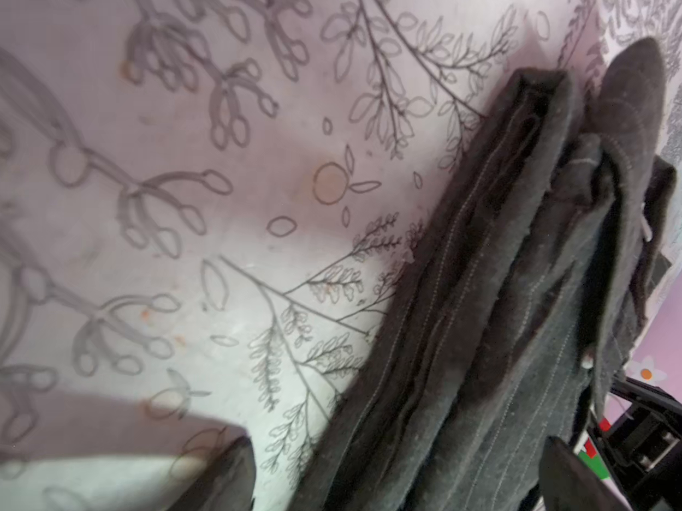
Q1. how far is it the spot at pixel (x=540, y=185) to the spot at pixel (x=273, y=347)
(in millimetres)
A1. Approximately 78 millimetres

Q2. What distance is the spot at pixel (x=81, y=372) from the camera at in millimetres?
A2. Approximately 70 millimetres

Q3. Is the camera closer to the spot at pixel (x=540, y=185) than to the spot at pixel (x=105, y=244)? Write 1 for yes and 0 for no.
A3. 0

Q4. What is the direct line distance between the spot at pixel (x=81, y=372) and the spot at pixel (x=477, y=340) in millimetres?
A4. Approximately 83 millimetres

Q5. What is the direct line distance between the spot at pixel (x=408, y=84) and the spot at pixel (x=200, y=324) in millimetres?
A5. Approximately 66 millimetres

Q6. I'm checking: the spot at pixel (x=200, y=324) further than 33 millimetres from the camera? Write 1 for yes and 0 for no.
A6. 1

